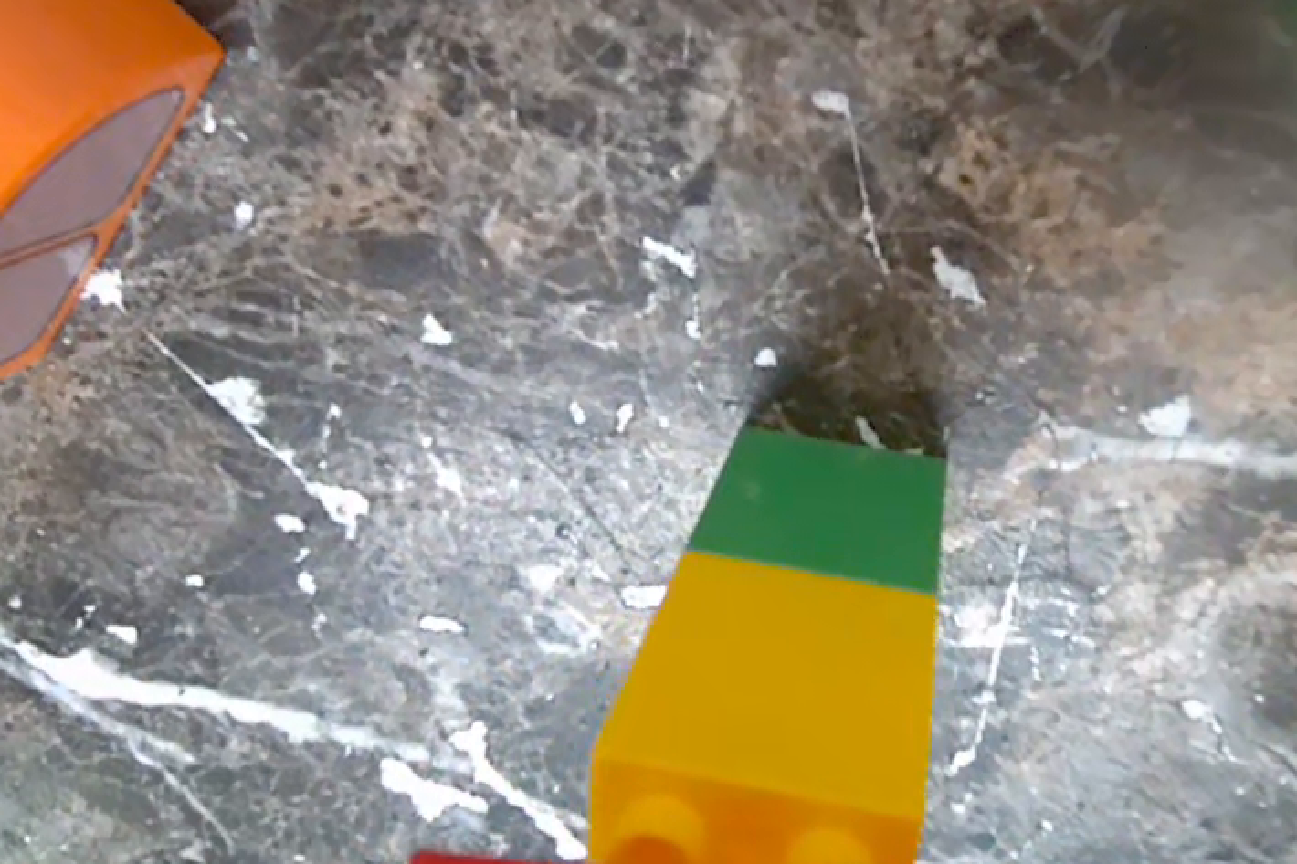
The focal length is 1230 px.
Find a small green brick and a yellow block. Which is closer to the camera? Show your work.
Small green brick: at (828, 508), depth ~ 16.6 cm
Yellow block: at (768, 737), depth ~ 12.3 cm
Depths: 12.3 < 16.6
Closer: yellow block
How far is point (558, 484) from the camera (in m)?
0.195
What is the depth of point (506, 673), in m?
0.208
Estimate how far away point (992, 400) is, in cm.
17.9
